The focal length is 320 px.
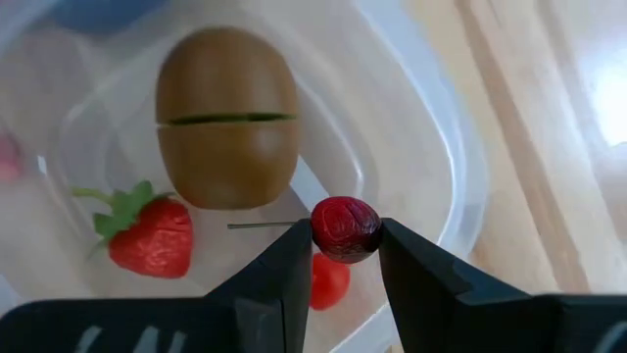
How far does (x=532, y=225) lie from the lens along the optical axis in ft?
0.571

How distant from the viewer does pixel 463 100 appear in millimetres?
167

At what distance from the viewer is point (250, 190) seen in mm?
112

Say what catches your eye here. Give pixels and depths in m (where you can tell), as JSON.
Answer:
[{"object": "small red fruit", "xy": [328, 282], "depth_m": 0.139}, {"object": "clear tupperware", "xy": [431, 147]}, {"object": "strawberry", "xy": [152, 235], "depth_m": 0.127}, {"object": "brown kiwi", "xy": [226, 118], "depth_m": 0.104}, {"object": "thin stem", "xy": [265, 225], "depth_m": 0.155}, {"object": "small dark red cherry", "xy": [345, 227], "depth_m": 0.096}]

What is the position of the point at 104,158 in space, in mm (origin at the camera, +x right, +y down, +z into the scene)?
(-99, -9, 145)

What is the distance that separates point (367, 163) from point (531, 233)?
0.331 ft

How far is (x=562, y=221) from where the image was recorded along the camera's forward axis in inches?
6.95

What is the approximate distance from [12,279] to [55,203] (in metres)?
0.038

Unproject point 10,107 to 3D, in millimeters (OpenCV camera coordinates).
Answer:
(-137, -31, 139)

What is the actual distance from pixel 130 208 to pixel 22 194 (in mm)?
55

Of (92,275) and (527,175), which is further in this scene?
(527,175)

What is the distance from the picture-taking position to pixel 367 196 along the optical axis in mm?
161

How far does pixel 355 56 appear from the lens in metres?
0.159

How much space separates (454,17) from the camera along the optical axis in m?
0.165

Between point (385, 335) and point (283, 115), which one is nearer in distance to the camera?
point (283, 115)

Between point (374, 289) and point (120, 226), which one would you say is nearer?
point (120, 226)

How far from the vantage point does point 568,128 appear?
0.175 m

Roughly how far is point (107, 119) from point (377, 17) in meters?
0.139
